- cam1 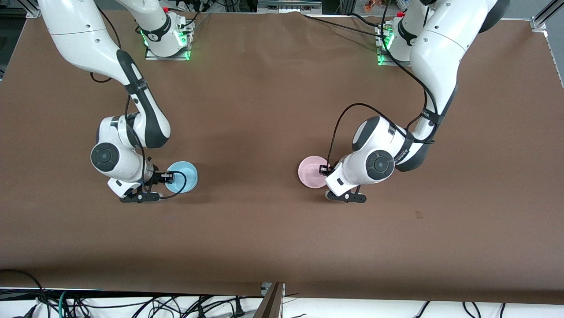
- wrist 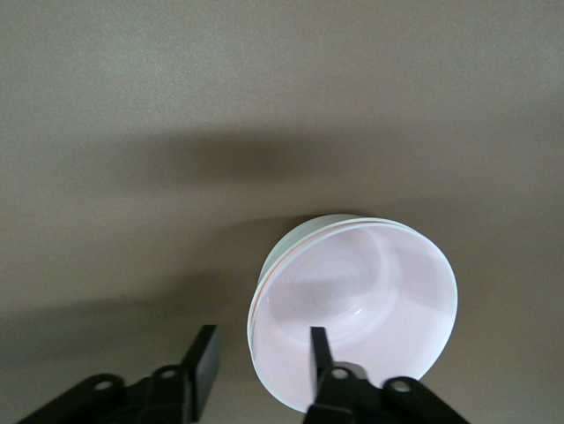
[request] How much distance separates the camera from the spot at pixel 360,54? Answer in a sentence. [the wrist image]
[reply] The picture puts the spot at pixel 360,54 at a depth of 0.195 meters.
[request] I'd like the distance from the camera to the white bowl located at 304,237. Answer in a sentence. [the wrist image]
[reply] The camera sees the white bowl located at 304,237 at a depth of 0.184 meters.
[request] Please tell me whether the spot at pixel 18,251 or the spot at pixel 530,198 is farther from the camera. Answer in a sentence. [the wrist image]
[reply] Between the spot at pixel 18,251 and the spot at pixel 530,198, the one lying at greater depth is the spot at pixel 530,198.
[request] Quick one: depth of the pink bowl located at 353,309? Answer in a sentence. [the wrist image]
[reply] The pink bowl located at 353,309 appears at a camera distance of 0.240 meters.
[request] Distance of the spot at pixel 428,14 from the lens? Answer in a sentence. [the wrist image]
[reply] Along the camera's viewing axis, the spot at pixel 428,14 is 0.196 meters out.
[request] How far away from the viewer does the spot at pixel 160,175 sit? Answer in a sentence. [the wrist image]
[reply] Along the camera's viewing axis, the spot at pixel 160,175 is 0.193 meters out.
